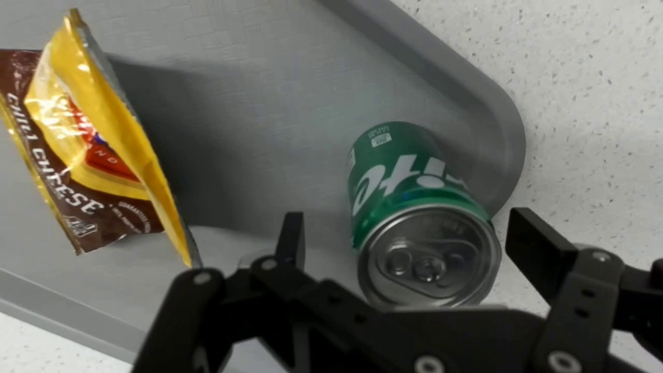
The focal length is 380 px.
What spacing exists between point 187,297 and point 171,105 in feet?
0.505

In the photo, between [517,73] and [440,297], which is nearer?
[440,297]

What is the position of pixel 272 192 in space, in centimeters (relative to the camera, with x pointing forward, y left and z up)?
(24.4, 4.0, -0.7)

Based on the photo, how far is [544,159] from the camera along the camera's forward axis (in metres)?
0.240

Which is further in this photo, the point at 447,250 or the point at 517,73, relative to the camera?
the point at 517,73

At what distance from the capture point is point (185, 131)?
22.6 centimetres

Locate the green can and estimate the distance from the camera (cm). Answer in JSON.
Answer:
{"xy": [409, 207], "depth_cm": 13.3}

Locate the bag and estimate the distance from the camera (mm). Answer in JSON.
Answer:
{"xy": [88, 165], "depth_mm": 189}

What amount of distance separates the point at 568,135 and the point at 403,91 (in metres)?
0.109

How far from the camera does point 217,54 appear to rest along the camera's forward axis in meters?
0.208

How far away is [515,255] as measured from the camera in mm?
155

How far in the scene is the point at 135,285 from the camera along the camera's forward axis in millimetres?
273

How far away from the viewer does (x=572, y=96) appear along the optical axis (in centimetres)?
22.4

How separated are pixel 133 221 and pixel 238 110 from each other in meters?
0.086

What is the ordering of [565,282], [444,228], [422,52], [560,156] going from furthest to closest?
[560,156], [422,52], [444,228], [565,282]

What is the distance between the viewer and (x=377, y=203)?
0.143 m

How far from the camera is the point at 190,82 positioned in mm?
214

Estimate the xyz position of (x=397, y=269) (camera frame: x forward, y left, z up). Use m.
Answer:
(0.142, -0.023, -0.033)

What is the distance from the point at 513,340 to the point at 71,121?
0.208 m

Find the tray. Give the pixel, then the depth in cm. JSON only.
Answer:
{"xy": [269, 103], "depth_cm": 22.0}
